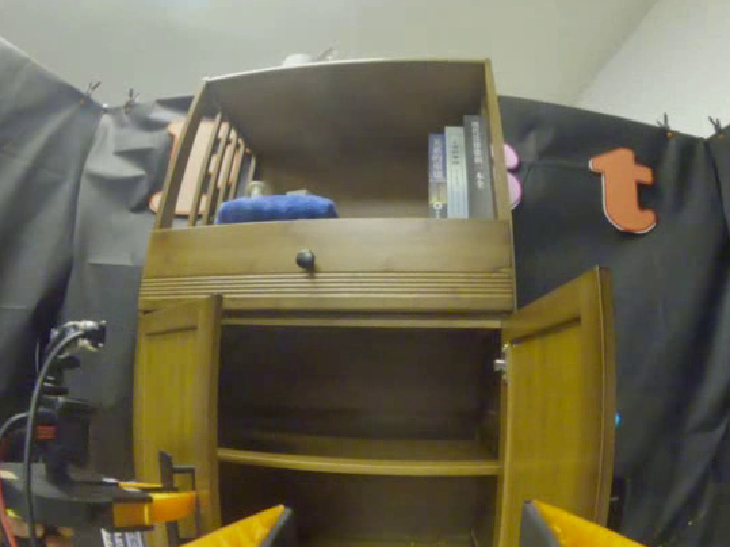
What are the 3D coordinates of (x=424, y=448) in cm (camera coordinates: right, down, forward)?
(9.8, 33.5, 67.1)

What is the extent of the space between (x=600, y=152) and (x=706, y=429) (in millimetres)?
898

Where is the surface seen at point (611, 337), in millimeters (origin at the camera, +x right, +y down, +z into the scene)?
(167, 45, 256)

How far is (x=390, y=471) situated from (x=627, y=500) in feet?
2.23

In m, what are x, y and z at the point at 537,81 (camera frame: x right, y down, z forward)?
(1.064, -1.466, 2.426)

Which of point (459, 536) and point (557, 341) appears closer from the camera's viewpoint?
point (557, 341)

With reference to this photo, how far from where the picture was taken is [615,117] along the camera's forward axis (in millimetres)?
1100

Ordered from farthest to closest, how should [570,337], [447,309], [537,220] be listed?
[537,220] > [447,309] > [570,337]

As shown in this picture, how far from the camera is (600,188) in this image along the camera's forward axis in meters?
1.01

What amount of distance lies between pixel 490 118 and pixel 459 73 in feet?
0.60

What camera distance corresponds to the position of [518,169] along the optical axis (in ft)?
3.45

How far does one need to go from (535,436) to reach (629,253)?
31.02 inches

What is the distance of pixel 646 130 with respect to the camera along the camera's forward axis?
1080 mm

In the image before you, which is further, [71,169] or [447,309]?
[71,169]

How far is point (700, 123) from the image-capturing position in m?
1.16

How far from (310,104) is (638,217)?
87.6 cm

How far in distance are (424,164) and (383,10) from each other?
1.64 meters

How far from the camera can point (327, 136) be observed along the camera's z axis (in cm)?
101.2

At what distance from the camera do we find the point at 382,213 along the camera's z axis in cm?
102.9

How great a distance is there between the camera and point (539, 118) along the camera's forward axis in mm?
1105

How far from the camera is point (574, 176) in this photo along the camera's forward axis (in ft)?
3.39

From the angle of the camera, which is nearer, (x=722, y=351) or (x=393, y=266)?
(x=393, y=266)

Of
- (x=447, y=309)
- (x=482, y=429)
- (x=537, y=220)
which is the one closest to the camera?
(x=447, y=309)
